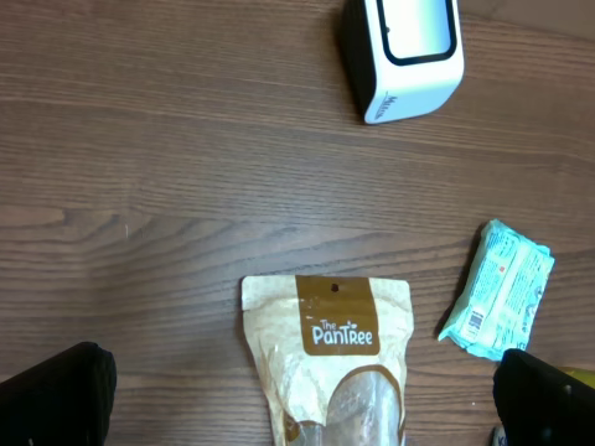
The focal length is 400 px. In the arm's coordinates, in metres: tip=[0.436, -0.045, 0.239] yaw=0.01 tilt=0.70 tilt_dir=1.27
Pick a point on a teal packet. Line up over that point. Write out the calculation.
Teal packet: pixel (491, 320)
Spot straight below the gripper: (224, 324)
Error right in the image ≈ 0.233 m
Error up in the image ≈ 0.005 m
Image right, in the arm's axes = (cos(yaw), sin(yaw)) = (cos(0.01), sin(0.01)) = (1.000, 0.010)
Image up, in the arm's axes = (-sin(yaw), cos(yaw)) = (-0.010, 1.000)
Move = error right * image right + error up * image up = 0.233 * (1.000, 0.010) + 0.005 * (-0.010, 1.000) = (0.233, 0.007) m
Target = tip + move = (0.436, -0.045) + (0.233, 0.007) = (0.669, -0.038) m
Length of the move = sqrt(0.233^2 + 0.007^2) = 0.233 m
Lined up already (within 0.02 m)? 0.233 >= 0.02, so no
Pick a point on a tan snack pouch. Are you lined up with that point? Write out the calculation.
Tan snack pouch: pixel (329, 323)
Spot straight below the gripper: (224, 324)
Error right in the image ≈ 0.078 m
Error up in the image ≈ 0.002 m
Image right, in the arm's axes = (cos(yaw), sin(yaw)) = (cos(0.01), sin(0.01)) = (1.000, 0.010)
Image up, in the arm's axes = (-sin(yaw), cos(yaw)) = (-0.010, 1.000)
Move = error right * image right + error up * image up = 0.078 * (1.000, 0.010) + 0.002 * (-0.010, 1.000) = (0.078, 0.003) m
Target = tip + move = (0.436, -0.045) + (0.078, 0.003) = (0.514, -0.042) m
Length of the move = sqrt(0.078^2 + 0.003^2) = 0.078 m
Lined up (within 0.02 m)? 0.078 >= 0.02, so no
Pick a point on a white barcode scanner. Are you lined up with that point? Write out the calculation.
White barcode scanner: pixel (401, 41)
Spot straight below the gripper: (224, 324)
Error right in the image ≈ 0.127 m
Error up in the image ≈ 0.231 m
Image right, in the arm's axes = (cos(yaw), sin(yaw)) = (cos(0.01), sin(0.01)) = (1.000, 0.010)
Image up, in the arm's axes = (-sin(yaw), cos(yaw)) = (-0.010, 1.000)
Move = error right * image right + error up * image up = 0.127 * (1.000, 0.010) + 0.231 * (-0.010, 1.000) = (0.125, 0.232) m
Target = tip + move = (0.436, -0.045) + (0.125, 0.232) = (0.561, 0.187) m
Length of the move = sqrt(0.125^2 + 0.232^2) = 0.264 m
Lined up (within 0.02 m)? 0.264 >= 0.02, so no
